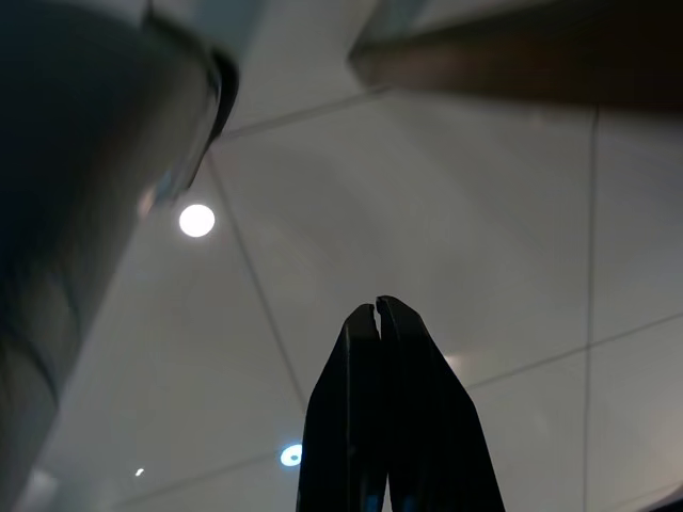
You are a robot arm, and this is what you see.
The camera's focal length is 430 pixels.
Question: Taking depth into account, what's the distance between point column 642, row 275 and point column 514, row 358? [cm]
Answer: Roughly 28.6cm.

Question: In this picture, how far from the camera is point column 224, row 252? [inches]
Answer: Roughly 24.8in.

